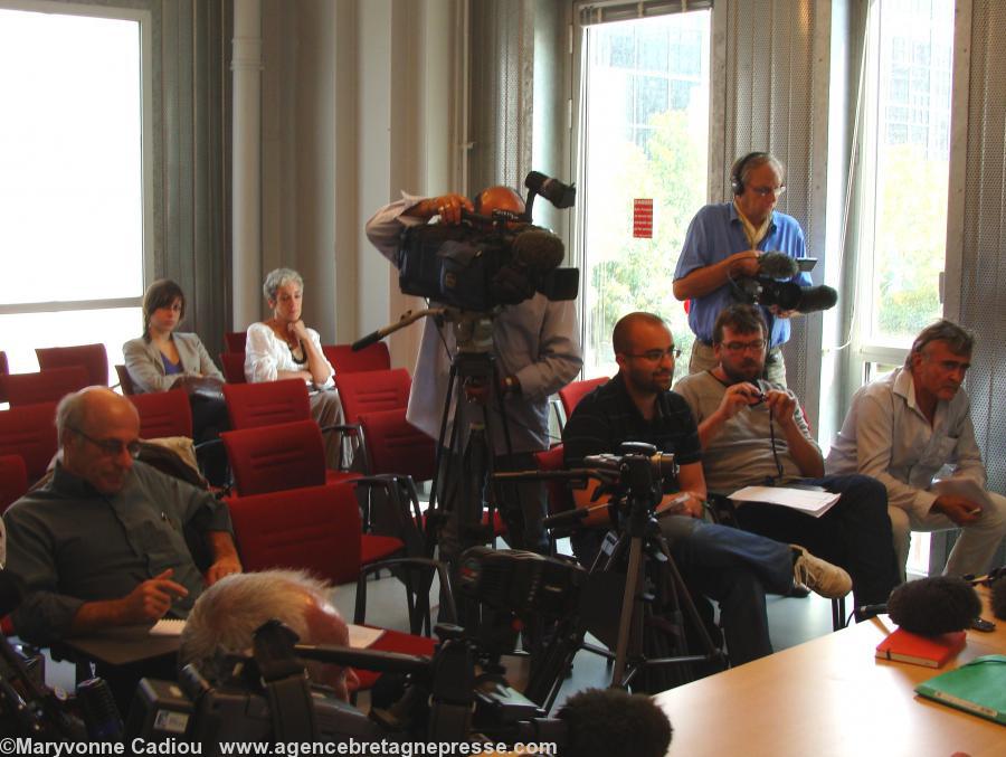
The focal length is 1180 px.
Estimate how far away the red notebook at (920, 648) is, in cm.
230.7
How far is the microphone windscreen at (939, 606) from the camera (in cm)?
236.7
